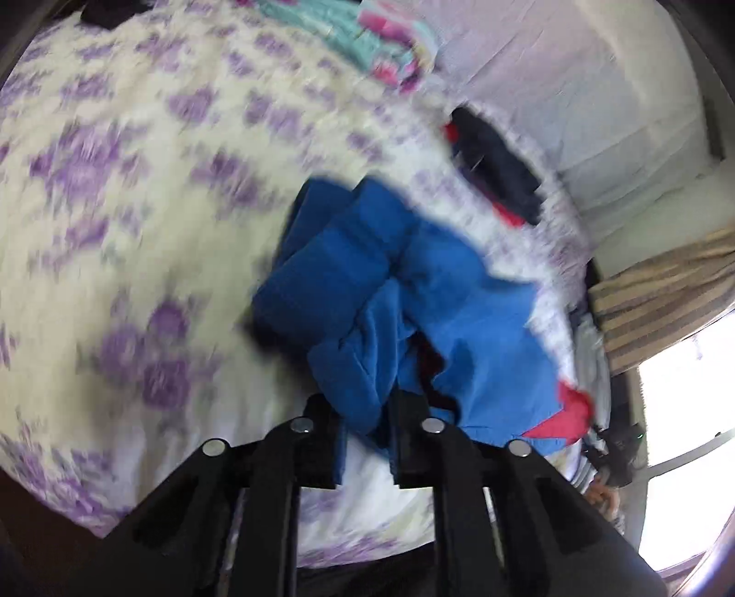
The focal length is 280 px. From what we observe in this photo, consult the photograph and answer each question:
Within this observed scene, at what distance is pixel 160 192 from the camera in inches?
4.05

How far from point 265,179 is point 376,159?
133mm

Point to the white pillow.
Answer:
[573, 82]

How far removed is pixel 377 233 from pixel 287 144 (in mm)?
116

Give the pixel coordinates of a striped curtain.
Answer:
(665, 294)

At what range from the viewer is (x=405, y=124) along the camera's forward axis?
33.0 cm

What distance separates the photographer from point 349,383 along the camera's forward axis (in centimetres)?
9.8

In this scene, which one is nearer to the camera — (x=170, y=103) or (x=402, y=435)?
(x=402, y=435)

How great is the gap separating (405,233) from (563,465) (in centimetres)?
54.2

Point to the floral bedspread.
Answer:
(115, 183)

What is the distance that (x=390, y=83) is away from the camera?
0.363 m

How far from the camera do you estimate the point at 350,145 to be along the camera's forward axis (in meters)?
0.230

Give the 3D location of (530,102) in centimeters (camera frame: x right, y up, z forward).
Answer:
(51.6, 61.8, 59.6)

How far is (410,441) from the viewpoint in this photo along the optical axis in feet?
0.242

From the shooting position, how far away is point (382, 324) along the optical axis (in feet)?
0.381

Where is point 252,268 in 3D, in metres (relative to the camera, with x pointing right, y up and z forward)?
(-0.053, 0.016, 0.126)

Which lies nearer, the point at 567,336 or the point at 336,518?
the point at 336,518

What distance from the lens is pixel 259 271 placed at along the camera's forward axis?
0.421 feet

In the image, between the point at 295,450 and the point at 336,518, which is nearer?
the point at 295,450

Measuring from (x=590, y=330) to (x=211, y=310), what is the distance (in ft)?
2.956
